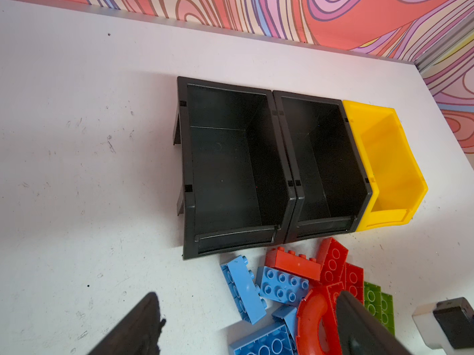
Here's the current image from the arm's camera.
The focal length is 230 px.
**Question:** If this photo were printed and then turned round through a full circle, which side would the yellow bin at x=395, y=176 be on, right or left?
**Answer:** right

**Question:** Which side edge of the image is the yellow bin at x=395, y=176 not close to, right or left?
**Answer:** left

